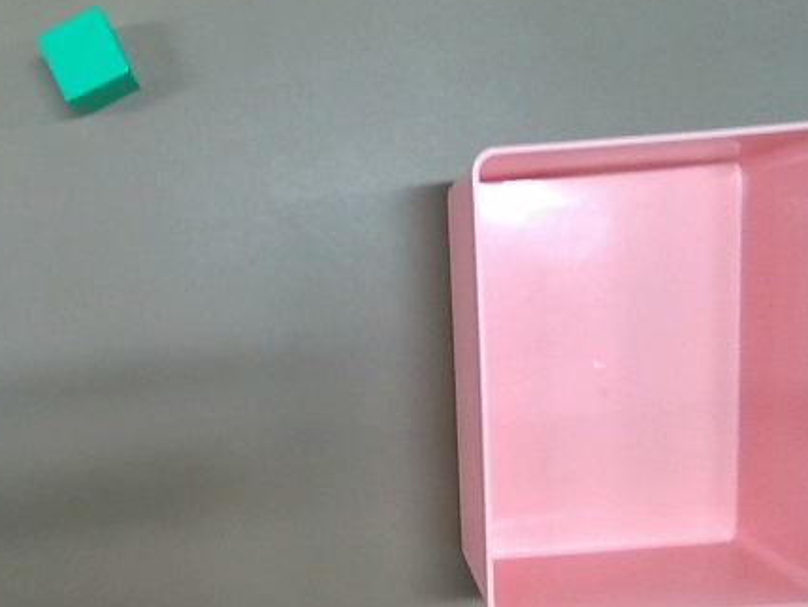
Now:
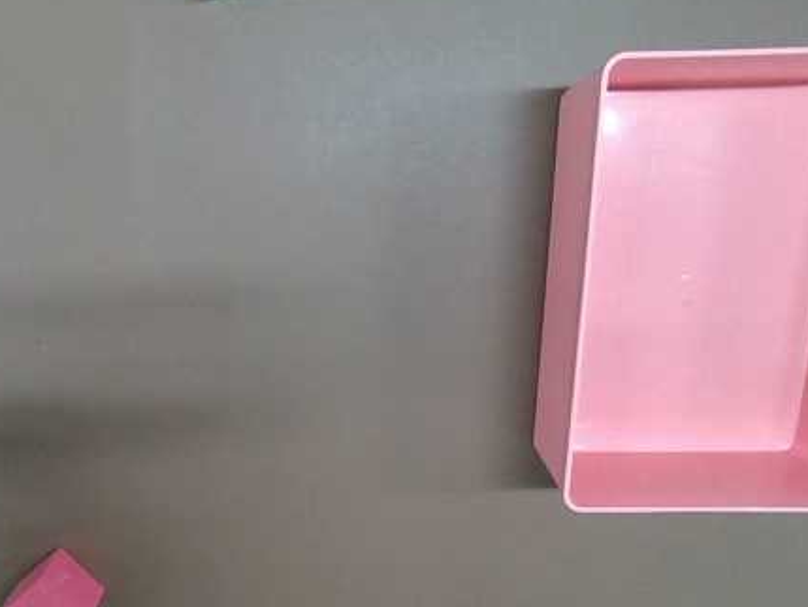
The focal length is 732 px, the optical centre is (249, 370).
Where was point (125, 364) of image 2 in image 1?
[18, 496]
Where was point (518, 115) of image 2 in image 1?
[407, 213]
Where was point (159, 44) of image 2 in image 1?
[31, 164]
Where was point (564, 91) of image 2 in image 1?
[449, 186]
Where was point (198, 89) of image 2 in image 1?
[75, 206]
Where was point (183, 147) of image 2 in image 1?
[64, 266]
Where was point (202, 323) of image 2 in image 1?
[97, 446]
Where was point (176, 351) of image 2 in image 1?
[71, 478]
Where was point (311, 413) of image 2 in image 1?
[221, 535]
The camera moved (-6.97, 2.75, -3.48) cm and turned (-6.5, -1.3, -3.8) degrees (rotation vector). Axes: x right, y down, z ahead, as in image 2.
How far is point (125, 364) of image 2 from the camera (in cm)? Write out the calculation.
Same point in image 1: (18, 496)
Lens distortion: small
With the camera's turn undone = (18, 496) rotated by (6.5, 1.3, 3.8) degrees = (34, 397)
Shift in x = 34 − 125 = -91 px
Pixels from centre = 34 − 249 = -215 px
Depth = (focal length × move right − pixels from centre × move ahead) ÷ shift = (732 × (-6.97) − (-215) × (-3.48)) ÷ (-91) = (-5102.04 − 748.2) ÷ (-91) = -5850.24 ÷ (-91) = 64.3 cm
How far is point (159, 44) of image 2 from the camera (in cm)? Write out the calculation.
Same point in image 1: (31, 164)
Lens distortion: small
With the camera's turn undone = (31, 164) rotated by (6.5, 1.3, 3.8) degrees = (58, 59)
Shift in x = 58 − 159 = -101 px
Pixels from centre = 58 − 249 = -191 px
Depth = (focal length × move right − pixels from centre × move ahead) ÷ shift = (732 × (-6.97) − (-191) × (-3.48)) ÷ (-101) = (-5102.04 − 664.68) ÷ (-101) = -5766.72 ÷ (-101) = 57.1 cm
